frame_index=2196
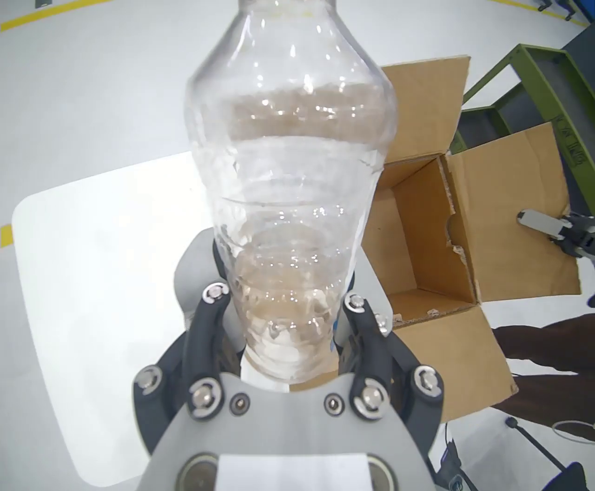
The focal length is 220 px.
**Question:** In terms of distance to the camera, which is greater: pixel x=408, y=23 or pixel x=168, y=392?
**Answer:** Pixel x=408, y=23

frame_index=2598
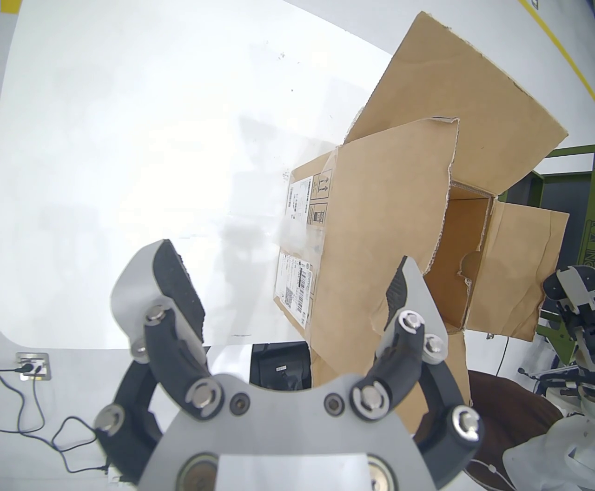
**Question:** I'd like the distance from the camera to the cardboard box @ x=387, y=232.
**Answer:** 0.172 m

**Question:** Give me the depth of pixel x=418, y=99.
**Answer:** 0.204 m

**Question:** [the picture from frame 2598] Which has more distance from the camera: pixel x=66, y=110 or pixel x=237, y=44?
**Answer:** Pixel x=237, y=44

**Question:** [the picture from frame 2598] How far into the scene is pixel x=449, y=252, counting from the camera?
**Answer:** 0.388 m

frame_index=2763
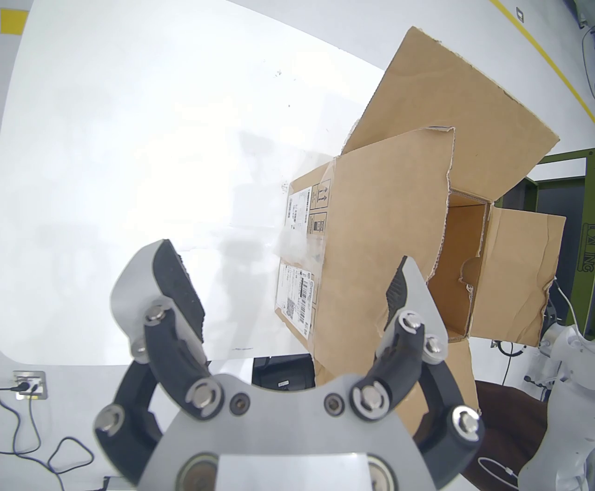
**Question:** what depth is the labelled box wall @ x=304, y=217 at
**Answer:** 0.316 m

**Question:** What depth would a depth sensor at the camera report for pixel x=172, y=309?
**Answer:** 0.081 m

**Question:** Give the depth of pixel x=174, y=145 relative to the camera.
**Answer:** 0.329 m

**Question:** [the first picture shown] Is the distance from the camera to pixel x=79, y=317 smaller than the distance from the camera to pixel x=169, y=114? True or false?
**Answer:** True

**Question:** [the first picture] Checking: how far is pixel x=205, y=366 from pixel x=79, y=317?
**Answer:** 0.518 m

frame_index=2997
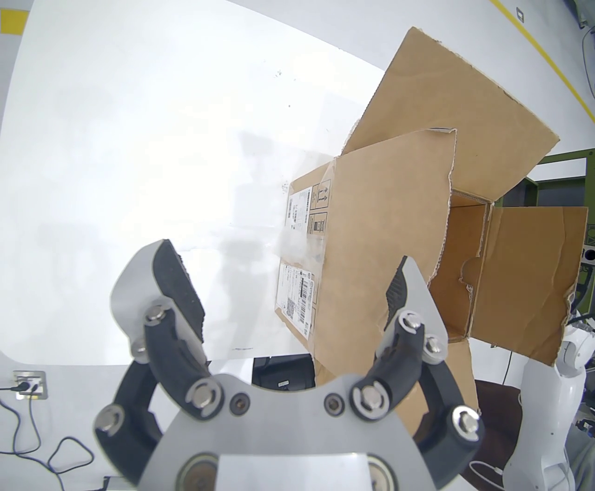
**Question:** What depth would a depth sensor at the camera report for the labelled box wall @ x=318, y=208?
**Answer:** 0.274 m

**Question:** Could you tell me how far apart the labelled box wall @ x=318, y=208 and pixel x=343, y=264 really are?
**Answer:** 0.089 m

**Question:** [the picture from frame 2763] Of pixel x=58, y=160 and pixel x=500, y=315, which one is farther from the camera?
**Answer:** Pixel x=500, y=315

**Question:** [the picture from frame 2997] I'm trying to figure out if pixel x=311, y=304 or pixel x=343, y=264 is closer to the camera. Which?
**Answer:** Pixel x=343, y=264

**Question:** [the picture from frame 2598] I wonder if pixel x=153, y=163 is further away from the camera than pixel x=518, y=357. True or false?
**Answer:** False

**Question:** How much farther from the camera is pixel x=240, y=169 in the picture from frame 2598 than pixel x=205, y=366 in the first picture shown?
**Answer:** 0.296 m

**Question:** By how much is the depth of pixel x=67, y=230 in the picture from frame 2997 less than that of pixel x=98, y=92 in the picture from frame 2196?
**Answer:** 0.810 m

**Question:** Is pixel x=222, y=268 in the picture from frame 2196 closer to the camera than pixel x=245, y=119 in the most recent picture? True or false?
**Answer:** True

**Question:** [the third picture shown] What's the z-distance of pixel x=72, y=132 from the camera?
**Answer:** 0.281 m

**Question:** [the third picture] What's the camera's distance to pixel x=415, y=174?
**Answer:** 0.158 m

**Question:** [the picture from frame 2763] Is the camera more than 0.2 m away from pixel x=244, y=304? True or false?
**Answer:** True

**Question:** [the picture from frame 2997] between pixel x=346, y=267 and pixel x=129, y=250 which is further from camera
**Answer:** Pixel x=129, y=250

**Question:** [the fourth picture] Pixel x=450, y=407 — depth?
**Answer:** 0.068 m

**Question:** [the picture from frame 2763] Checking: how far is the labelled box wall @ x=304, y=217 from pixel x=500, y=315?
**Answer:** 0.358 m

